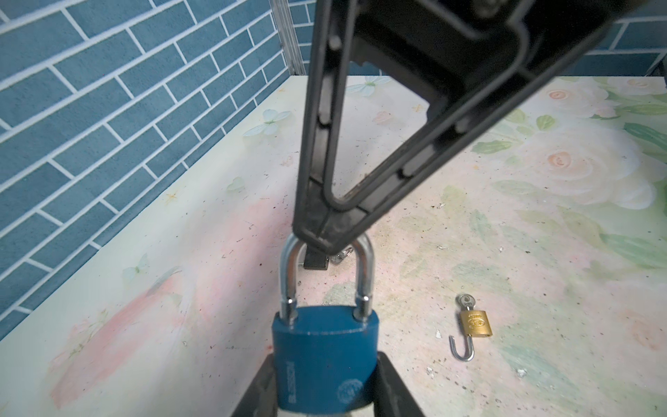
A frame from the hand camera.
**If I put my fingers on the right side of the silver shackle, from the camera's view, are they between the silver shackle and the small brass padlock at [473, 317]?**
yes

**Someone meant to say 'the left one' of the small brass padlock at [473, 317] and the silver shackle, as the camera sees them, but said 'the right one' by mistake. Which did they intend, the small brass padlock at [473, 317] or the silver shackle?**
the silver shackle

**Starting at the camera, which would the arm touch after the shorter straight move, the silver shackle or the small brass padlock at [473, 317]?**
the silver shackle

